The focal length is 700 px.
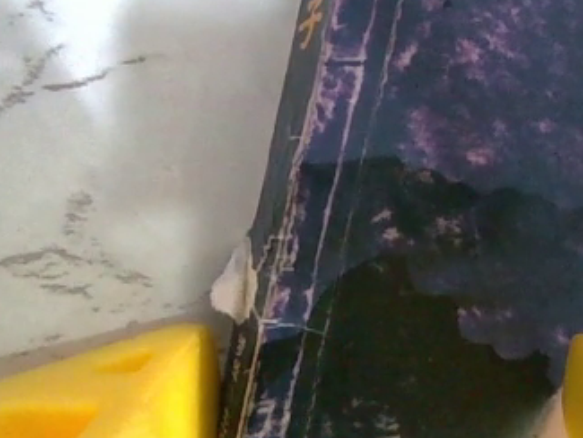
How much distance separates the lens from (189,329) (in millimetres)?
93

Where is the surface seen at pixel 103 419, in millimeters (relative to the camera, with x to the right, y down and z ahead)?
(-18, 19, 74)

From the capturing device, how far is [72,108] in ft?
0.278

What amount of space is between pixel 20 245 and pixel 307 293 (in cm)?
3.3

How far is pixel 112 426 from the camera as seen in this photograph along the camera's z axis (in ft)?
0.237

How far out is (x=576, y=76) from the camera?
3.43 inches

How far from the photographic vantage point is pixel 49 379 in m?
0.082

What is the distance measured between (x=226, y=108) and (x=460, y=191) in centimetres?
3.2

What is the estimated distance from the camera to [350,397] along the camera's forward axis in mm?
87

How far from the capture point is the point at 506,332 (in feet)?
0.295

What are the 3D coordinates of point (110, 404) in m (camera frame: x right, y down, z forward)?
(-0.018, 0.019, 0.076)

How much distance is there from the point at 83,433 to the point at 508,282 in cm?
5.2

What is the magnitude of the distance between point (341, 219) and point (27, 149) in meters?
0.037

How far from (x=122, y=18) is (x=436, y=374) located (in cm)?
5.8

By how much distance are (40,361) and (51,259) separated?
0.012m

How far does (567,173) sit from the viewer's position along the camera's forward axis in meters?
0.089

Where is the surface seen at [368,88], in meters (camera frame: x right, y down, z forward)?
(0.009, -0.016, 0.083)

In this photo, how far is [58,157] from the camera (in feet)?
0.280
